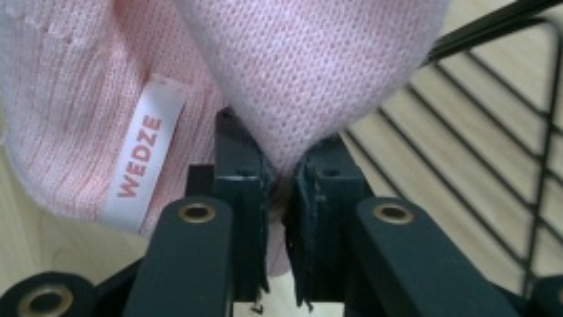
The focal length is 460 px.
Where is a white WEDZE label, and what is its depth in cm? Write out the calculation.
Pixel: (160, 101)
Opposite edges: (118, 227), (168, 78)
Apparent size = √((168 - 118)² + (227 - 78)²) = 157 px
Actual size ≈ 4.2 cm
Depth = focal length × actual size / apparent size = 460 × 4.2 / 157 = 12.3 cm
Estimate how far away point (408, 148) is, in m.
0.299
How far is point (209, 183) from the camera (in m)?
0.091
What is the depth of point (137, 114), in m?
0.121
